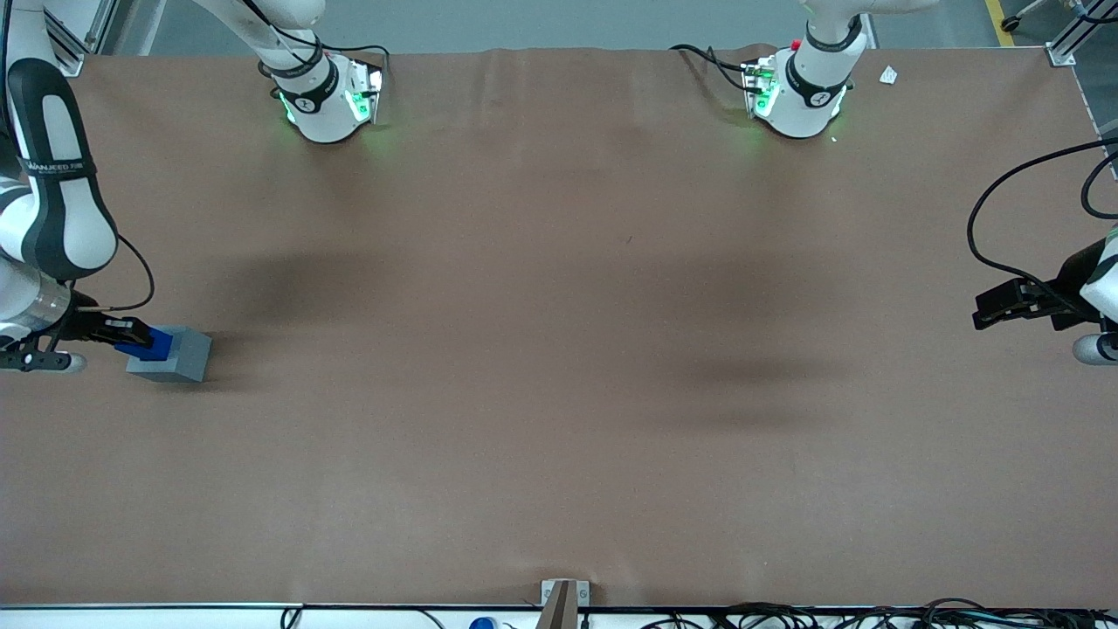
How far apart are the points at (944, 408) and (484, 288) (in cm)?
89.7
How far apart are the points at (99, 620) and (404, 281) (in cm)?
76.8
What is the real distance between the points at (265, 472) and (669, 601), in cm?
74.6
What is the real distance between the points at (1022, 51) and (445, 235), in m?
1.414
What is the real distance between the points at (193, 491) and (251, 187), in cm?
63.5
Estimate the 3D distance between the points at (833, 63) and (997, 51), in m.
0.595
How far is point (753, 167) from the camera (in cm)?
125.5
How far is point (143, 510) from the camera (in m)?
1.022
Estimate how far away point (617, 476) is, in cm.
102.9
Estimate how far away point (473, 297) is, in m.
1.163
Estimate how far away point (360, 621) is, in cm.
96.4
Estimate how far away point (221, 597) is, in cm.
96.9
